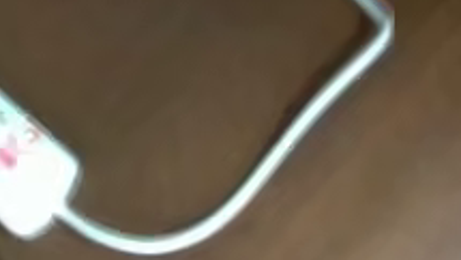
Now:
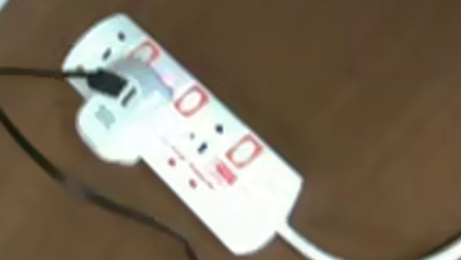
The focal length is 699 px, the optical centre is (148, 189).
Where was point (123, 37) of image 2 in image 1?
out of view
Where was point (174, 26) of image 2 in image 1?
out of view
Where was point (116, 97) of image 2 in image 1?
out of view
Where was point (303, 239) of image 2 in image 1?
[79, 218]
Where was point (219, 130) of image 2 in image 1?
[0, 116]
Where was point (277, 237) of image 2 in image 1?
[55, 219]
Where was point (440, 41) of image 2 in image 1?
[194, 47]
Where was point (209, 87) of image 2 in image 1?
out of view
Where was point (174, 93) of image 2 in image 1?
out of view
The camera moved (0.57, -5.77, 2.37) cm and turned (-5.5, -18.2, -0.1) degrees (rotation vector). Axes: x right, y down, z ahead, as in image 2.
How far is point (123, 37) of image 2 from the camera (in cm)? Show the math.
Match in image 1: out of view, so can't triangulate
Estimated depth ~ 51.7 cm
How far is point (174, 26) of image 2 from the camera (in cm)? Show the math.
Match in image 1: out of view, so can't triangulate
Estimated depth ~ 53.0 cm
